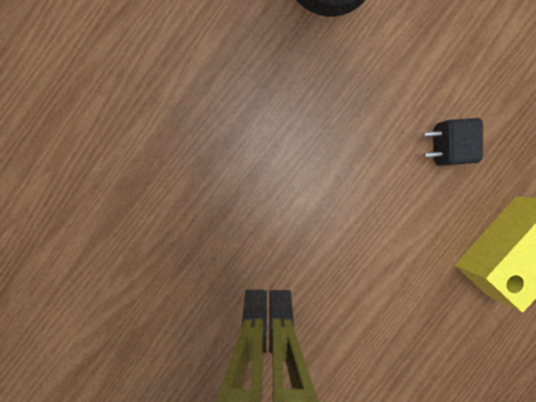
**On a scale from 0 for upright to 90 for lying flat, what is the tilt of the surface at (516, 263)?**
~90 deg.

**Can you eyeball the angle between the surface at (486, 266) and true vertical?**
~0 deg.

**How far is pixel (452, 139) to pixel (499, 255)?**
~116 mm.

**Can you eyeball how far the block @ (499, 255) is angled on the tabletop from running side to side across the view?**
~49 deg.

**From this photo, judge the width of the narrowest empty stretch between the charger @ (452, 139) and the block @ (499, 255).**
~69 mm.

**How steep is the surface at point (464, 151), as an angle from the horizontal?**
~0 deg.

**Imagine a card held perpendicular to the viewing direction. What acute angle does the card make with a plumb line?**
~84 deg.

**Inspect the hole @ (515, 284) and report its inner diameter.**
~18 mm.

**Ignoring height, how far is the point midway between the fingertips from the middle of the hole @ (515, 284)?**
~234 mm.

